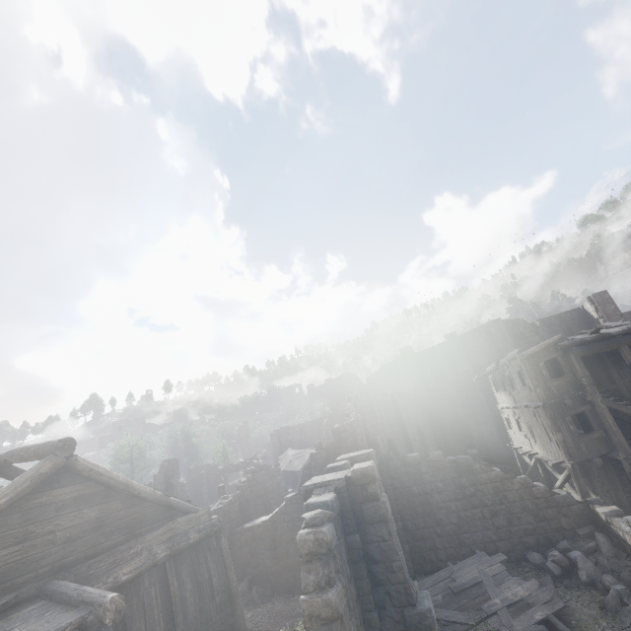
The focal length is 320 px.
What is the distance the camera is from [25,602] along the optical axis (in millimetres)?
6312

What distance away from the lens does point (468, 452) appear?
1319 inches

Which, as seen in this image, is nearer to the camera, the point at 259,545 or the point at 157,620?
the point at 157,620

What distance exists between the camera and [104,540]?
7.93 meters

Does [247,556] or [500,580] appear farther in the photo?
[247,556]

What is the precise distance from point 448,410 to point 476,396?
3.14 meters

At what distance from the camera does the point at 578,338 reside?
16.5 metres

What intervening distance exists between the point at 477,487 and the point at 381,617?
33.2 feet

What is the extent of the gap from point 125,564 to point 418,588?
1021 cm

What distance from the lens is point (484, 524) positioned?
49.8ft

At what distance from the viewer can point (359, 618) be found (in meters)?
7.43

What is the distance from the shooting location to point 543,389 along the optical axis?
54.4ft

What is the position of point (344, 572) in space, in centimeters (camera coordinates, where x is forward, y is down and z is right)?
(745, 607, 69)

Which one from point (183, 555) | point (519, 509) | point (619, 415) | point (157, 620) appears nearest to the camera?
point (157, 620)

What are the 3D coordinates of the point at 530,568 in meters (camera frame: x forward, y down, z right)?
(13.69, 10.97, 9.35)

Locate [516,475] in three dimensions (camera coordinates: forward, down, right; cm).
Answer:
(2505, 1272, 1593)

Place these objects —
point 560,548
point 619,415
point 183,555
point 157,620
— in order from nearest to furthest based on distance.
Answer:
point 157,620 < point 183,555 < point 560,548 < point 619,415

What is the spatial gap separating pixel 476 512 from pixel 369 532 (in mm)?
10092

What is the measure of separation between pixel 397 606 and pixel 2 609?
830 centimetres

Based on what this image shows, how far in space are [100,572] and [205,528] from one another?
3.10 meters

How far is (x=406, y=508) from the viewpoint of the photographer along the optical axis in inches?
642

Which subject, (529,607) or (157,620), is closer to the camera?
(157,620)

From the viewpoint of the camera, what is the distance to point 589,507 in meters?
14.3
